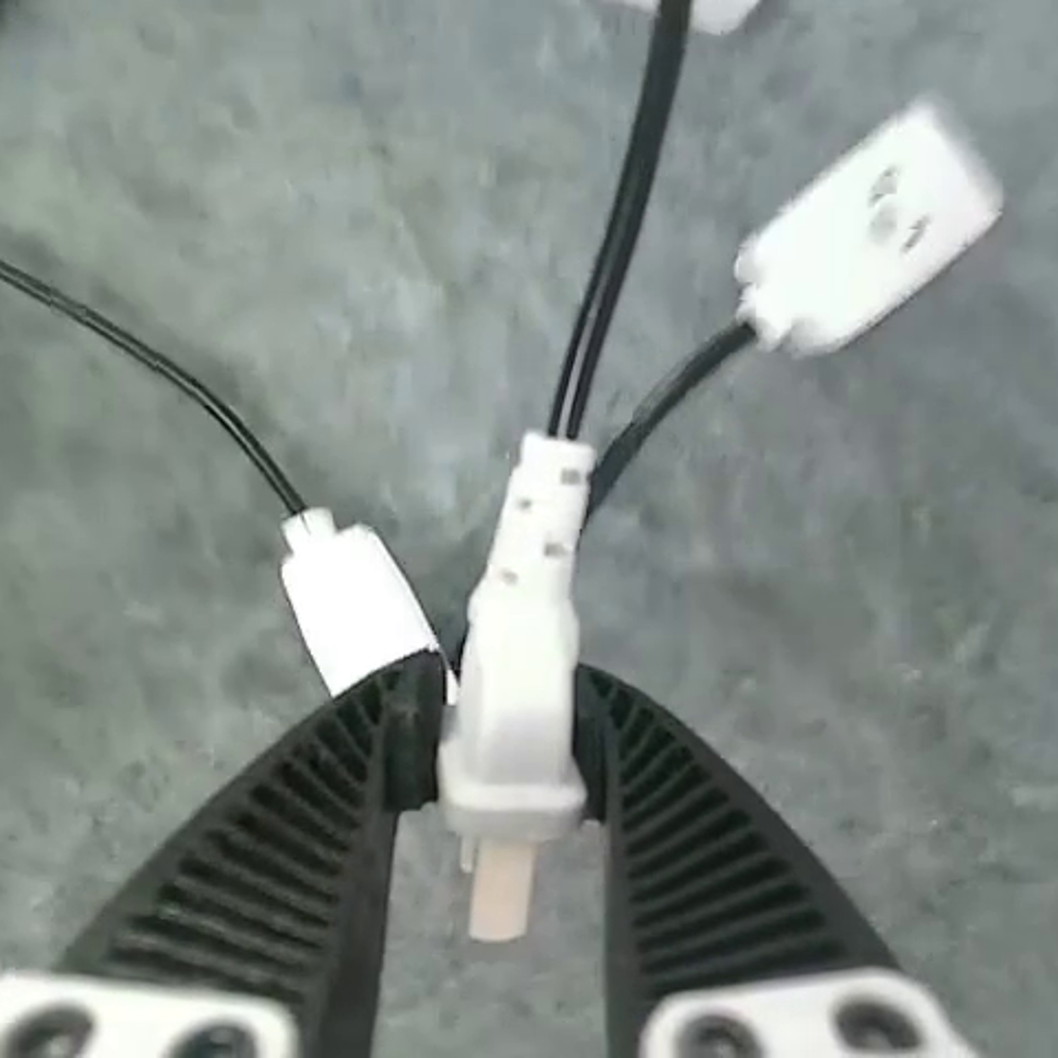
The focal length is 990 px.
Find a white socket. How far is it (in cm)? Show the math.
Pixel: (865, 221)
Endpoints: (813, 179), (910, 296)
Size in the image = √((910 - 813)² + (296 - 179)²) = 152 px
Actual size ≈ 3.2 cm
Depth = focal length × actual size / size in the image = 990 × 3.2 / 152 = 20.8 cm
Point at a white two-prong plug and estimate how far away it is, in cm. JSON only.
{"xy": [512, 664], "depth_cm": 11.4}
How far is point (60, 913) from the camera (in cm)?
19.3
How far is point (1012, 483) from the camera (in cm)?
23.3
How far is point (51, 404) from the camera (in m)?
0.20
